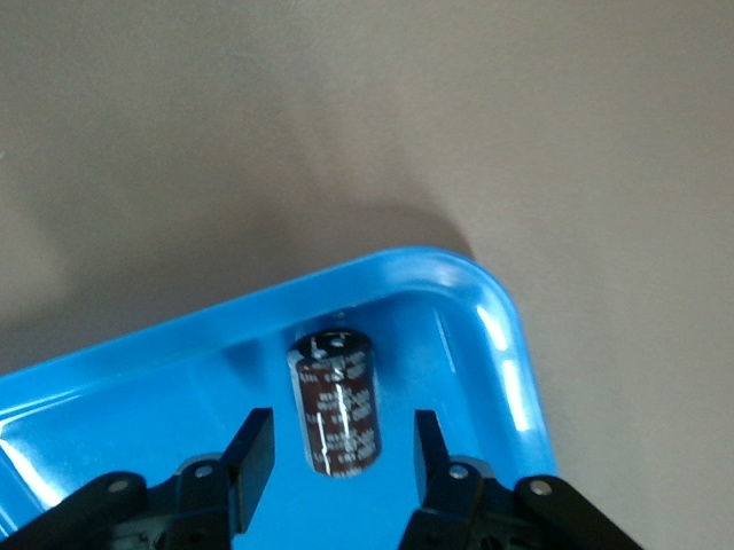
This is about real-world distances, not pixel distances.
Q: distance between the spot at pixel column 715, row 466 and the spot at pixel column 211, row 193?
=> 24.4 cm
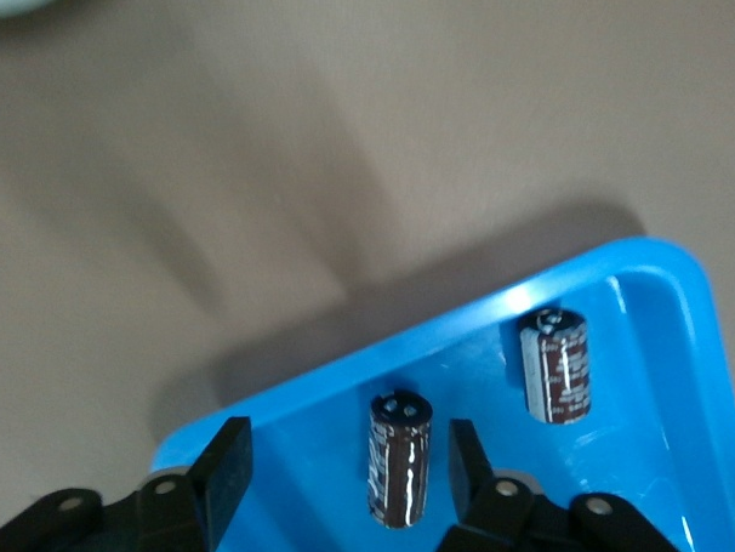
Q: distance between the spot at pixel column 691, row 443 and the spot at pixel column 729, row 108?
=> 16.1 cm
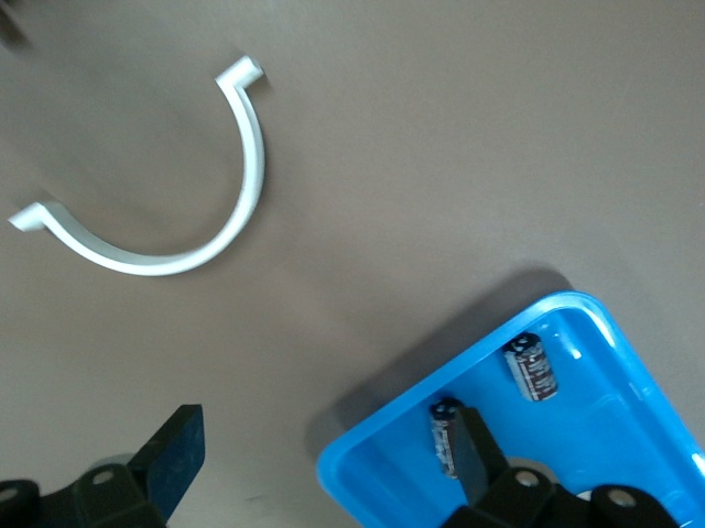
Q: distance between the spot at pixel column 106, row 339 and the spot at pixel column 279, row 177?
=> 19.5 cm
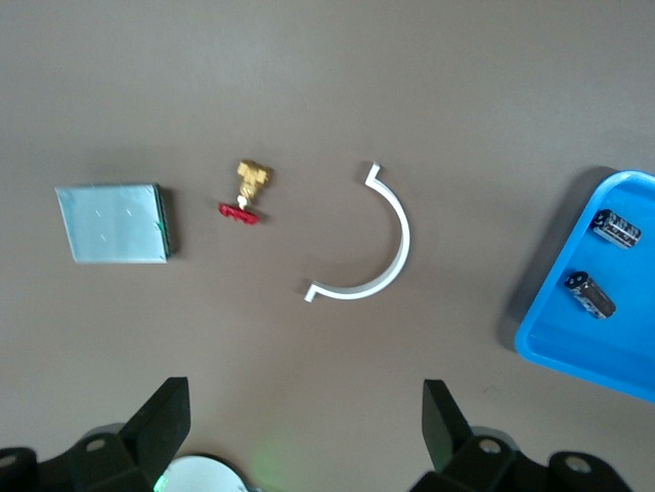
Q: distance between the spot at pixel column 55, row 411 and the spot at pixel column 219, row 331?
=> 34.0 cm
